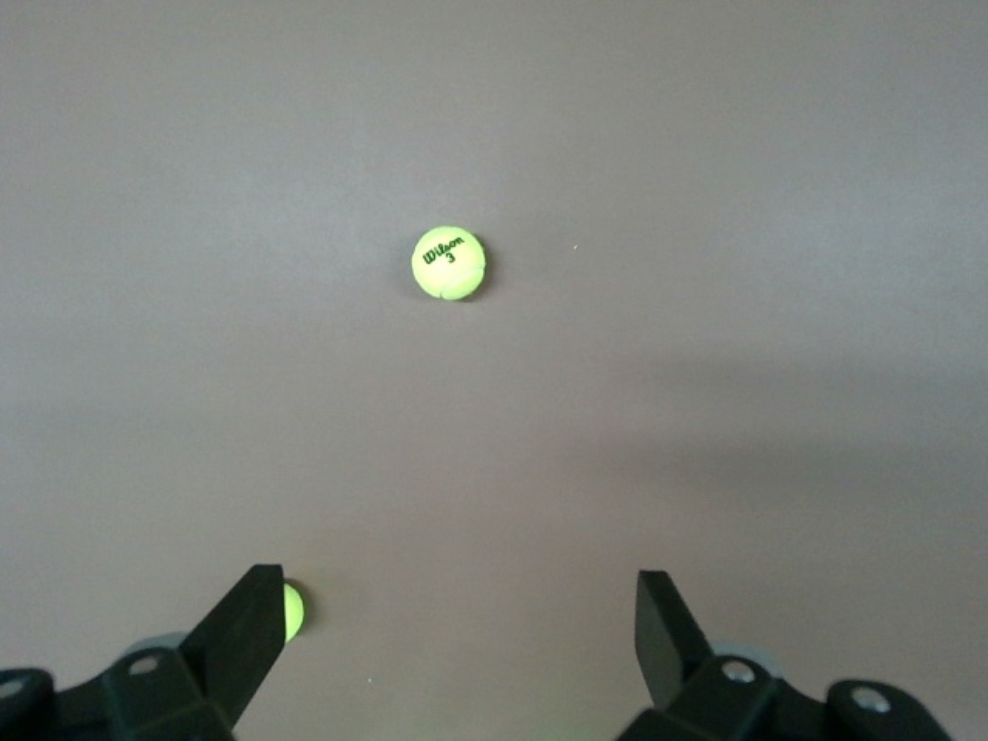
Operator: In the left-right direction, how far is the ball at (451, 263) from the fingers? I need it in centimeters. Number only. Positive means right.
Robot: -3.3
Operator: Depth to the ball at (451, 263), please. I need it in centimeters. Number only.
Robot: 54.4
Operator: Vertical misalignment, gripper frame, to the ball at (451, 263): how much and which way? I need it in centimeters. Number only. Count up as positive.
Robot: 13.2
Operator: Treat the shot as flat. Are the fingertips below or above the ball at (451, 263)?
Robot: below
